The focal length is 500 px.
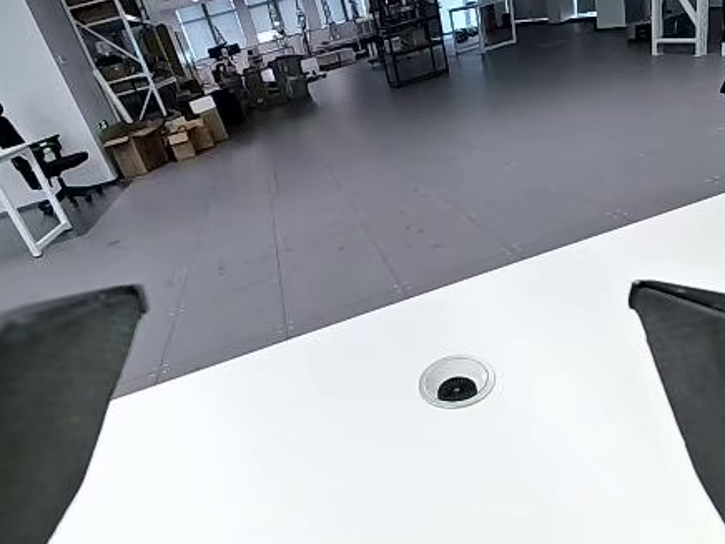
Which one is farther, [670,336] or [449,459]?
[449,459]

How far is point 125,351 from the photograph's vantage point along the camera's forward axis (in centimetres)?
9.7

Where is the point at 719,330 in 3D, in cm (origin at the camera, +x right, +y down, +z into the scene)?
(5.1, 0.8, 6.6)

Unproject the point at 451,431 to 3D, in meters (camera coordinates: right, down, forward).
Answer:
(0.067, 0.121, 0.372)

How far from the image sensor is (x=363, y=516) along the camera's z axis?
327 millimetres

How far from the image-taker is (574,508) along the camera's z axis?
284mm

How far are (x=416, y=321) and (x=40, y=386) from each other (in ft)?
1.480

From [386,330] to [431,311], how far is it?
51mm

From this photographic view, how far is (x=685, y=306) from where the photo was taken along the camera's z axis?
0.244 feet

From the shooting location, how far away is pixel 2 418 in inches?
2.58

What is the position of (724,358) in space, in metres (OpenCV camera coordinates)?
(0.051, 0.012, 0.066)

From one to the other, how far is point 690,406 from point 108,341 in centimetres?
9.7

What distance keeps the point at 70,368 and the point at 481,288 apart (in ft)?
1.596

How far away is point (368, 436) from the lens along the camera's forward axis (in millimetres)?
394

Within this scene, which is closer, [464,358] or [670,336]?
[670,336]

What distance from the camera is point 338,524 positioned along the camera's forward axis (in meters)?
0.328

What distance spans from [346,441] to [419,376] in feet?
0.282

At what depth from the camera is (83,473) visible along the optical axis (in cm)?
8.4

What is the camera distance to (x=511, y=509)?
0.297 m

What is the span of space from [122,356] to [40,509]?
2.9 cm
